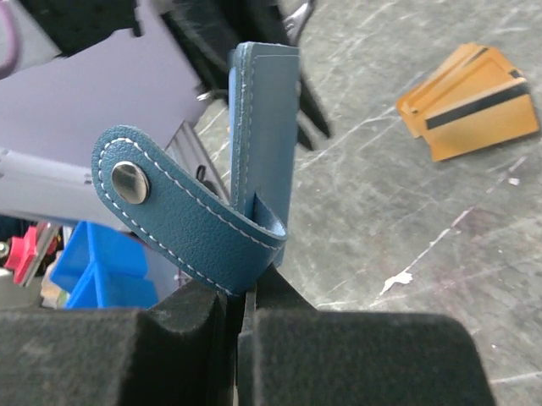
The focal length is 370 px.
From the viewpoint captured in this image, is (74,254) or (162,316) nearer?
(162,316)

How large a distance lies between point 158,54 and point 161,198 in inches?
26.13

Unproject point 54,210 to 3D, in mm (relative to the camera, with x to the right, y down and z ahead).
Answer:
(-248, 8, 411)

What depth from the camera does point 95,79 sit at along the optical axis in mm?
640

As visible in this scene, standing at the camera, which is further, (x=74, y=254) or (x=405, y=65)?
(x=74, y=254)

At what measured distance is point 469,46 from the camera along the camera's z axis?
36.9 cm

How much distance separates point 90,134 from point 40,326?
0.761 metres

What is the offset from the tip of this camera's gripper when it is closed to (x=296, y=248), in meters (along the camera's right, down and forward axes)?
(0.042, 0.039, 0.314)

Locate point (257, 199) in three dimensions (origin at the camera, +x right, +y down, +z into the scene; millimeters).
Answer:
(-4, -1, 109)

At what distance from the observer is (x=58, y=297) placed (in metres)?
0.899

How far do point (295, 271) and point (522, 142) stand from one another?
0.876ft

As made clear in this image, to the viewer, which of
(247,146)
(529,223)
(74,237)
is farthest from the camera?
(74,237)

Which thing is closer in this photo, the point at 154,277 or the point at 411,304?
the point at 411,304

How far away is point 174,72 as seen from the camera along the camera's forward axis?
0.693 m

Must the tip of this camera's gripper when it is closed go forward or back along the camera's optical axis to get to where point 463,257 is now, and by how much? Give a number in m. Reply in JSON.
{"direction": "forward", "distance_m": 0.176}

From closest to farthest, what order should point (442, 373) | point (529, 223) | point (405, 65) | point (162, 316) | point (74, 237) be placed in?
1. point (442, 373)
2. point (162, 316)
3. point (529, 223)
4. point (405, 65)
5. point (74, 237)

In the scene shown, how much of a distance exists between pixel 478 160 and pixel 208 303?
33.3cm

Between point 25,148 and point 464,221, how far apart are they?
2.373 feet

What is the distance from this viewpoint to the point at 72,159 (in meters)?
0.720

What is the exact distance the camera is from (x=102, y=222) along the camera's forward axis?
0.447m

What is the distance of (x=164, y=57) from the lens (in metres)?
0.668

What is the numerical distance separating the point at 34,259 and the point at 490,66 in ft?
4.628

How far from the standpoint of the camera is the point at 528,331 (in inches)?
11.02

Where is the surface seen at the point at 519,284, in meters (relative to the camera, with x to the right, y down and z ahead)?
(0.194, 0.064, 0.291)

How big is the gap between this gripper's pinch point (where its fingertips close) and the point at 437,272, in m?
0.251

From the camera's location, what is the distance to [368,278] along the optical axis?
1.256ft

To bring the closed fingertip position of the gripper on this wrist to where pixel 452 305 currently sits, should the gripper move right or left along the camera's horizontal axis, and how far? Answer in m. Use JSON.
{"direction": "right", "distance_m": 0.167}
